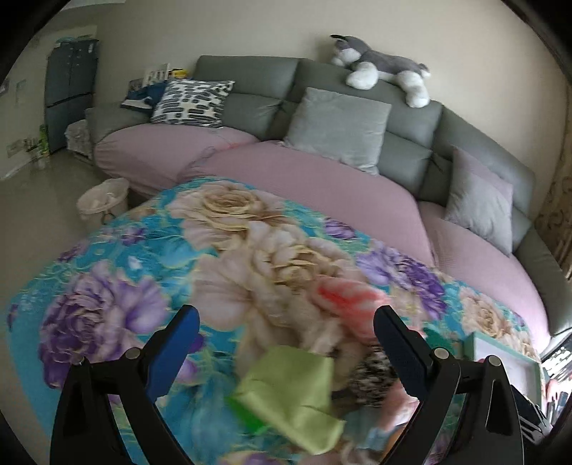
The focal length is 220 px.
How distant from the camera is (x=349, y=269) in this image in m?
0.342

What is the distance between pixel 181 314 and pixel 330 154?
31.37 inches

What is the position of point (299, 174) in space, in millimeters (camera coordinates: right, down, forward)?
(40, -203, 601)

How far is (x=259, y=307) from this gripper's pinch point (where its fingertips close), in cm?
13.6

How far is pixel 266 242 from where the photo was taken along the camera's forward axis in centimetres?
34.2

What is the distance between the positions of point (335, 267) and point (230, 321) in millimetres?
183

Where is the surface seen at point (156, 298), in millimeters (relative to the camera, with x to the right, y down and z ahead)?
(-157, 64, 229)

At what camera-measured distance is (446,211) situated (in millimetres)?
668

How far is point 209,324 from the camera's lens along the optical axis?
225mm

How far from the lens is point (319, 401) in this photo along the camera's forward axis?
0.154 metres

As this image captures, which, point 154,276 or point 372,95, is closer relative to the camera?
point 154,276

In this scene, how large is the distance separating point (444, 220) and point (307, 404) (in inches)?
31.53

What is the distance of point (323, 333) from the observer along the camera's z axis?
196 millimetres

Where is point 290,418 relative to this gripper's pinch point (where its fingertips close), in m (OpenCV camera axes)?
(0.005, 0.107, 0.010)

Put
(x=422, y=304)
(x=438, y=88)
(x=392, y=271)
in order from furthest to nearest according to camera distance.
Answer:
(x=438, y=88) → (x=392, y=271) → (x=422, y=304)

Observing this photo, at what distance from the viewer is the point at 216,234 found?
0.329 m

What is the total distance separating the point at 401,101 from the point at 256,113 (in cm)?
71.9

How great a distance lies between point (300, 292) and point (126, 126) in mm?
1267

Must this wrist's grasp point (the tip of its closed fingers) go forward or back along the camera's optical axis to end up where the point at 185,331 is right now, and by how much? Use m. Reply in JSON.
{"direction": "back", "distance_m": 0.041}

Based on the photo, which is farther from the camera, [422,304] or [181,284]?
[422,304]

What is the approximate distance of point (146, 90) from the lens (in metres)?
0.858

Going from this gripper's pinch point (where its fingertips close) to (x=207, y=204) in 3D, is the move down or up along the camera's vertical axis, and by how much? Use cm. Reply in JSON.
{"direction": "up", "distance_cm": 11.2}

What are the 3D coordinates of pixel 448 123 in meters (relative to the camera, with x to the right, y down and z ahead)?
(0.809, -0.608, 0.734)

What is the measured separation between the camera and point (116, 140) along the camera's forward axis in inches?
28.35

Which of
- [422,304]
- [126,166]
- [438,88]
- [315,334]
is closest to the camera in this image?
[315,334]

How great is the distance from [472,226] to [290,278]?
784 millimetres
